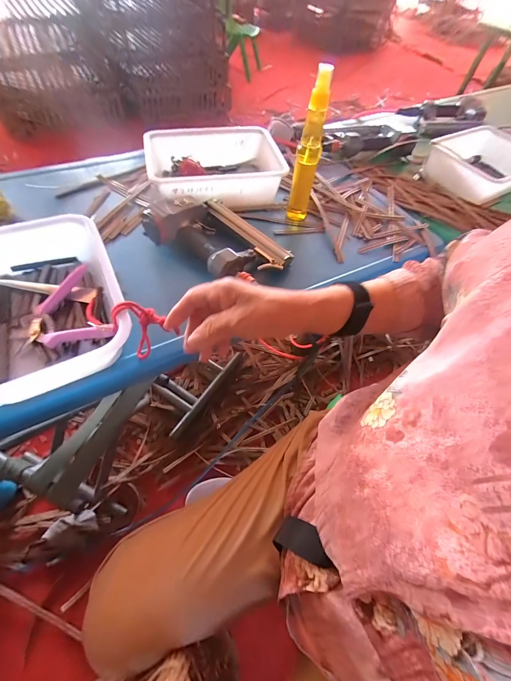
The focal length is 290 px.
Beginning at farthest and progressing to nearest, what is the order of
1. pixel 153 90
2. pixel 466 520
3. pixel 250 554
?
pixel 153 90 → pixel 250 554 → pixel 466 520

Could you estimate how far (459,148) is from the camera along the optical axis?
2.667ft

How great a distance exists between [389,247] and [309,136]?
9.82 inches

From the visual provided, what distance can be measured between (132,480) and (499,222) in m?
1.11

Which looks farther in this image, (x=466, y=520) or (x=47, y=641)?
(x=47, y=641)

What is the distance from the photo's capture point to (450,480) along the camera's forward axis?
6.61 inches

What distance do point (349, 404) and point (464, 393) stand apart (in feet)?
0.65

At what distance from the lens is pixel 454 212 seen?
69.5cm

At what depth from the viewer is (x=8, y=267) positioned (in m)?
0.45

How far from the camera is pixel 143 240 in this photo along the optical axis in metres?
0.52

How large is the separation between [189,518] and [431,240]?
66.5cm

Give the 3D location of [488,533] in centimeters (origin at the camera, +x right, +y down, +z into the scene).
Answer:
(11.6, 9.6, 14.2)

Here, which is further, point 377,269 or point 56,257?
point 377,269

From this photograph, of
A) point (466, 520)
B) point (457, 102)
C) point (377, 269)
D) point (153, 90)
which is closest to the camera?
point (466, 520)

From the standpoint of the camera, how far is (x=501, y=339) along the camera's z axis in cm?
16.4

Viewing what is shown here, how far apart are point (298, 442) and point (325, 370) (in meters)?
0.53

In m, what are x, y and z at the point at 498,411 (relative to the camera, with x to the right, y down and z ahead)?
(0.130, 0.038, 0.152)

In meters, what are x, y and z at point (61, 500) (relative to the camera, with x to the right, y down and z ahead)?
(-0.314, 0.259, 0.464)

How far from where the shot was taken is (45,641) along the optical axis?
0.59 metres

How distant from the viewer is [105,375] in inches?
14.74

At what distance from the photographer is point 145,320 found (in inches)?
15.03

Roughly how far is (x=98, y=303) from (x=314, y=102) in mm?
456

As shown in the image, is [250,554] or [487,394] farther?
[250,554]
